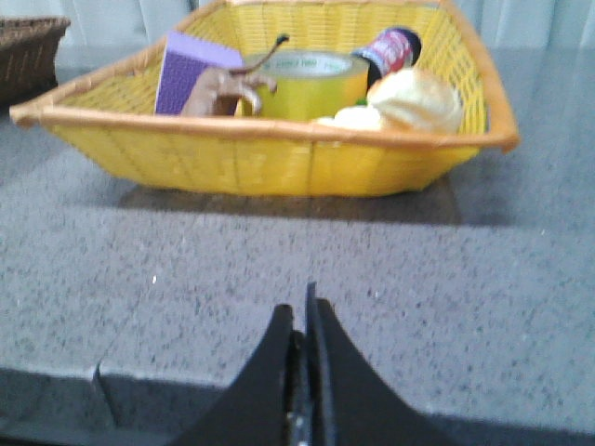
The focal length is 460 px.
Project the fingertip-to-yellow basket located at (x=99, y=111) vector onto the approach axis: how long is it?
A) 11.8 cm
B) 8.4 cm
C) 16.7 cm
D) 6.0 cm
C
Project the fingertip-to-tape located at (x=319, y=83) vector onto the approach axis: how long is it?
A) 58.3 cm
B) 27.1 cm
B
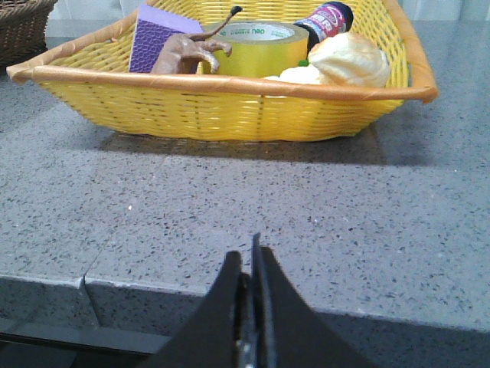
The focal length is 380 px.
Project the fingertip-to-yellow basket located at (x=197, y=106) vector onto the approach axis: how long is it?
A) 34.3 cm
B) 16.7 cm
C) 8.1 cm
B
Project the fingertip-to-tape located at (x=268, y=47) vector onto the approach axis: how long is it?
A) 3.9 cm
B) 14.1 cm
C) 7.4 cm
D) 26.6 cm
D
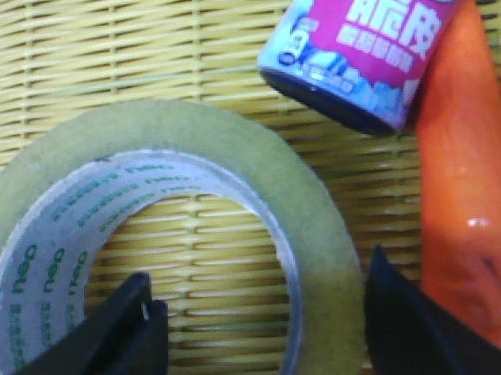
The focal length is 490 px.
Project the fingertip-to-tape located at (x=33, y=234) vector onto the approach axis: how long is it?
1.9 cm
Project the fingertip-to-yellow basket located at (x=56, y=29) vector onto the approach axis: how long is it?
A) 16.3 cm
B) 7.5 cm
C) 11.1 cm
C
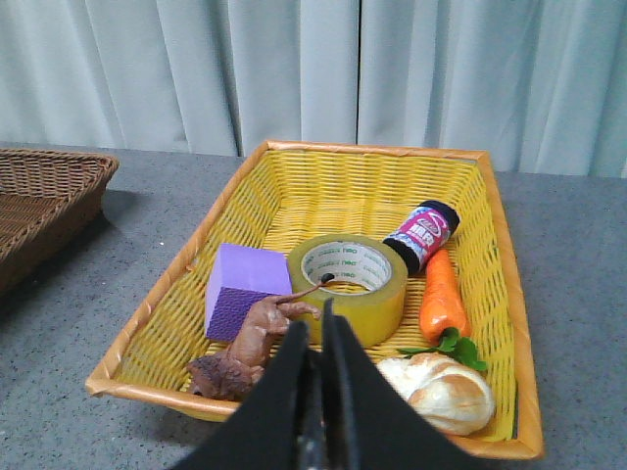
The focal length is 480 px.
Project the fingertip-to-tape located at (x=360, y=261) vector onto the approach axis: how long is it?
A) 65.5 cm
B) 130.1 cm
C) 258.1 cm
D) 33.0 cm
D
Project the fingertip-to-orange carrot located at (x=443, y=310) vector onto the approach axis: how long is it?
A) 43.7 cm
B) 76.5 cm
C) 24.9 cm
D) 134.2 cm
C
